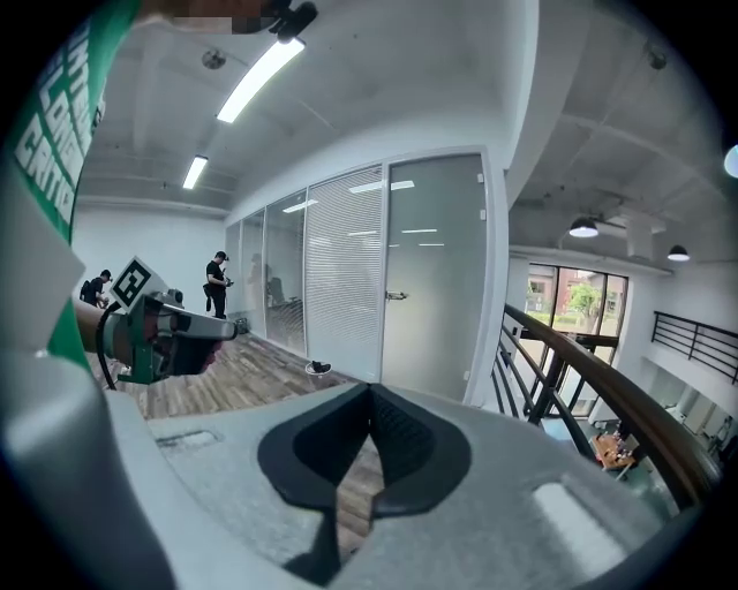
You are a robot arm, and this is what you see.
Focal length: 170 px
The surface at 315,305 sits 7 feet from the camera.
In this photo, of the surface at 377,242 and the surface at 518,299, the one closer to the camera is the surface at 377,242.
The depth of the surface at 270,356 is 7 feet.
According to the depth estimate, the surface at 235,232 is 10 feet from the camera.
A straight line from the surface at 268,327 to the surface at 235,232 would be 7 feet long.
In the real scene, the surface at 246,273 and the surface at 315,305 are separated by 6 feet, point to point.
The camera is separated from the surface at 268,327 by 9 feet.
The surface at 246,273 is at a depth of 9 feet.
